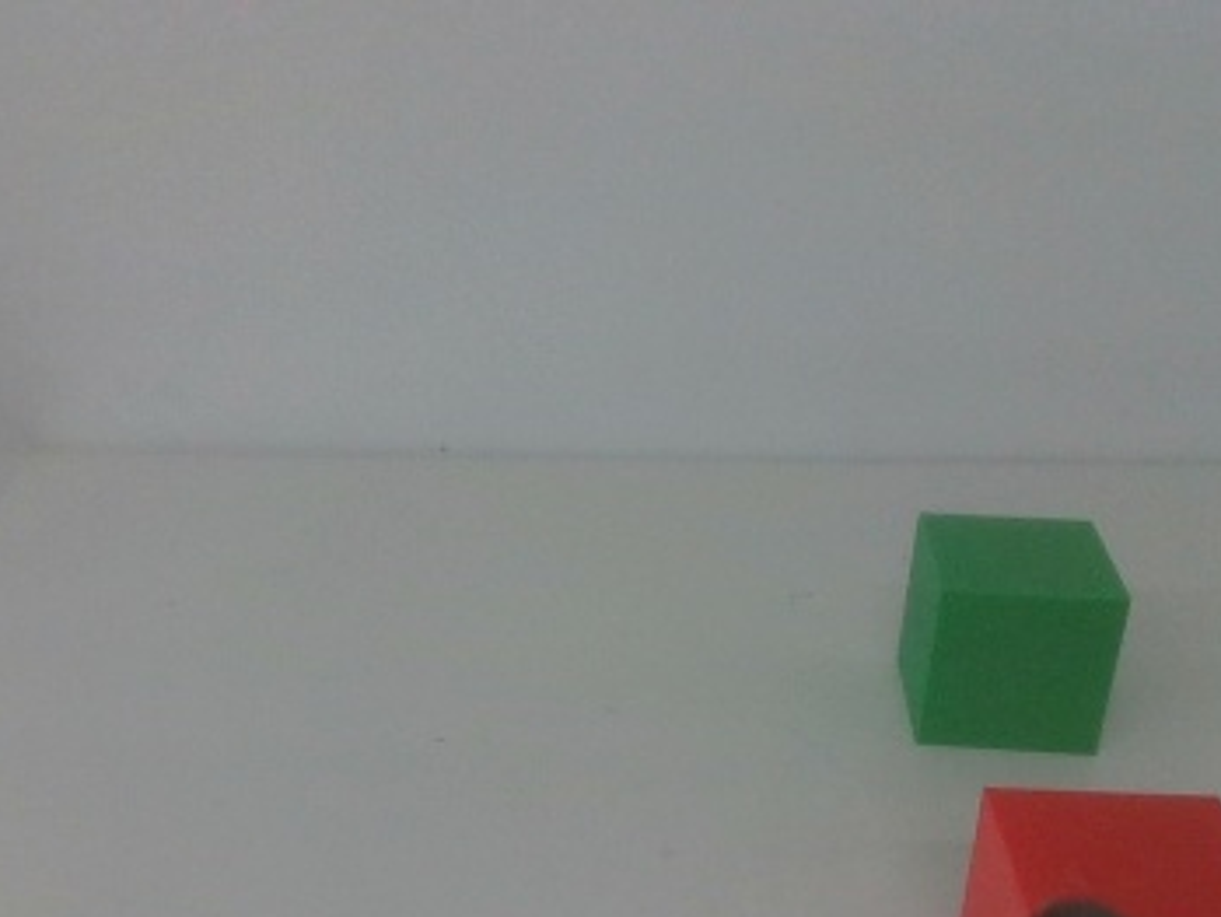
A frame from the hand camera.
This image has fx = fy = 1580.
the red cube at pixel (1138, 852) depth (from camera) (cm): 32.4
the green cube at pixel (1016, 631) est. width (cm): 6.0
